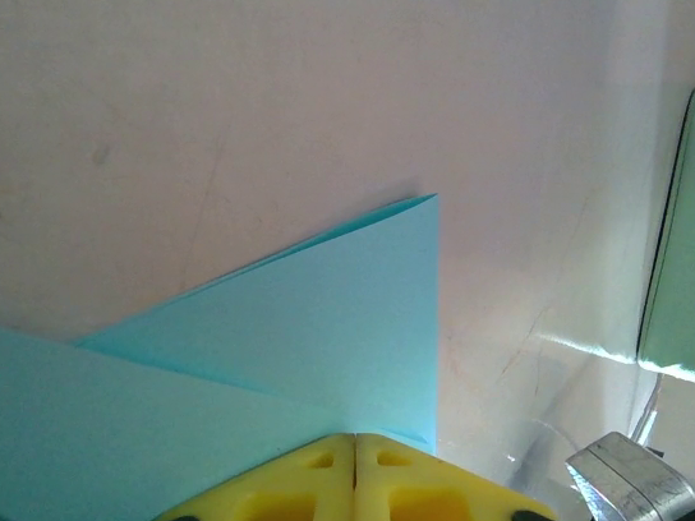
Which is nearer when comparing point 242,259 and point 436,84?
point 242,259

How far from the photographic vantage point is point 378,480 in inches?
2.83

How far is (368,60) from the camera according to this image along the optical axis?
82mm

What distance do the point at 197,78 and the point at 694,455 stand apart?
79.3cm

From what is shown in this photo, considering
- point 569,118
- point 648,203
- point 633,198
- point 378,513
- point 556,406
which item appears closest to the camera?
point 378,513

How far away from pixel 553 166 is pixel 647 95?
13.0cm

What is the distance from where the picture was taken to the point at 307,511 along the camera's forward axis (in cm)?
7.1

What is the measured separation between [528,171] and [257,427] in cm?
10.7

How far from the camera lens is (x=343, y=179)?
0.082m

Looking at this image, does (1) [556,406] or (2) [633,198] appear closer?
(1) [556,406]

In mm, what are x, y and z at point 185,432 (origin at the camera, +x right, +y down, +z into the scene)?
(-22, 23, 67)

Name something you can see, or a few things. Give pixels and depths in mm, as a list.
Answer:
- layered paper (321, 313): 84 mm

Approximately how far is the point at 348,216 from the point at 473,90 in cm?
4.7

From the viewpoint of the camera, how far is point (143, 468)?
0.206ft

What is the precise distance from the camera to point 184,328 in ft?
0.209

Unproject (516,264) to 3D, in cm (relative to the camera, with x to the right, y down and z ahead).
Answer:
(5.1, 0.1, 15.2)

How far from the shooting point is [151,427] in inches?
2.46

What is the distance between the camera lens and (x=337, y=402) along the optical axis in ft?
0.304
